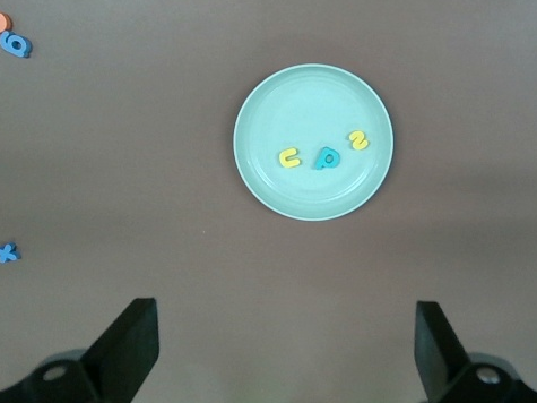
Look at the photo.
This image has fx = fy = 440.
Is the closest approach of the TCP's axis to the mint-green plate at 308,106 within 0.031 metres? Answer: No.
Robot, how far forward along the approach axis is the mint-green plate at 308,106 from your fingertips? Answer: 40.1 centimetres from the fingertips.
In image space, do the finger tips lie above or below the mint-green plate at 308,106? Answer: The finger tips appear below the mint-green plate at 308,106 in the picture.
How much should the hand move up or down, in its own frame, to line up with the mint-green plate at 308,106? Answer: The gripper should go 7.0 centimetres up.
